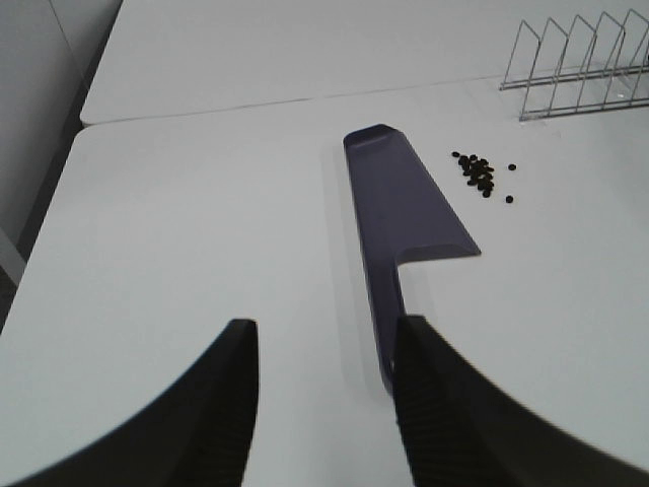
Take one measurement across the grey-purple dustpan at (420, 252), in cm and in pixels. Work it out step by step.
Real size ≈ 9.2 cm
Opposite edges: (363, 262), (476, 244)
Size in the image = √((476 - 363)² + (262 - 244)²) = 114 px
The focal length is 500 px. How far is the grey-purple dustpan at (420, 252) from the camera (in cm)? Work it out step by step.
Depth = focal length · real size / size in the image = 500 · 9.2 / 114 = 40.4 cm
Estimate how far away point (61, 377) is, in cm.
35.0
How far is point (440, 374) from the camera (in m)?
0.089
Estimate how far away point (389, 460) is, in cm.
29.8
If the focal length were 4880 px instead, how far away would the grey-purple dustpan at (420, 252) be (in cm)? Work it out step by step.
Depth = focal length · real size / size in the image = 4880 · 9.2 / 114 = 393.8 cm
